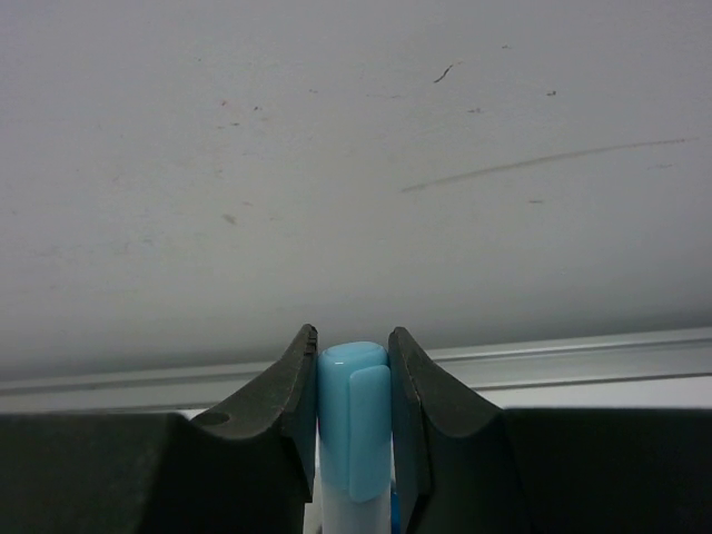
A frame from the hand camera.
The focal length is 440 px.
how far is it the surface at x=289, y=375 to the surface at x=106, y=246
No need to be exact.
32 cm
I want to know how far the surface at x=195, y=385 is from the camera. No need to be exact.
42 cm
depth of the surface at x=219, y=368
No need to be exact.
43 cm
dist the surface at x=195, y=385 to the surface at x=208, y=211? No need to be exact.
18 cm
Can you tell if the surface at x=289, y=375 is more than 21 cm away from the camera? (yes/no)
No
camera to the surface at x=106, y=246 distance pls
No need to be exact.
35 cm
